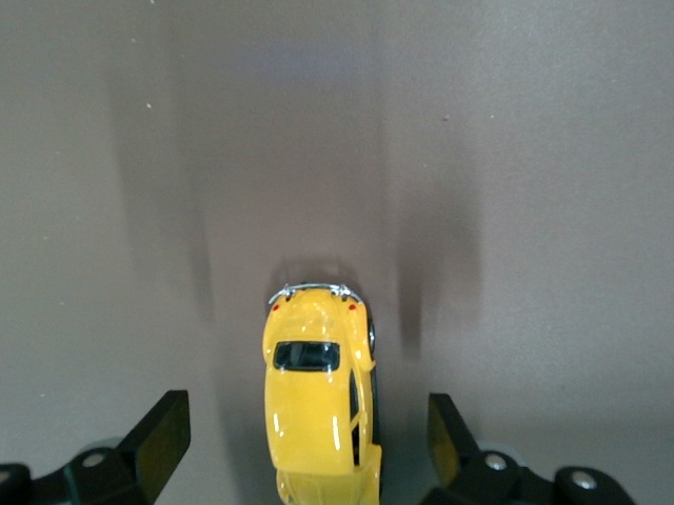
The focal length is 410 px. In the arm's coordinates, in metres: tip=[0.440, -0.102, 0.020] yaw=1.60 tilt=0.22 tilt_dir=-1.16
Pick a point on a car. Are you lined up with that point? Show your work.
Car: at (321, 416)
Spot straight below the gripper: (312, 402)
Gap right in the image: about 0.005 m
Gap up in the image: about -0.001 m
Image right, in the arm's axes = (cos(yaw), sin(yaw)) = (cos(1.60), sin(1.60)) = (-0.029, 1.000)
Image up, in the arm's axes = (-sin(yaw), cos(yaw)) = (-1.000, -0.029)
Move = gap right * image right + gap up * image up = 0.005 * (-0.029, 1.000) + (-0.001) * (-1.000, -0.029) = (0.001, 0.005) m
Goal = tip + move = (0.440, -0.102) + (0.001, 0.005) = (0.441, -0.097) m
Length of the move = sqrt(0.001^2 + 0.005^2) = 0.005 m
Lined up (within 0.02 m)? 0.005 < 0.02, so yes
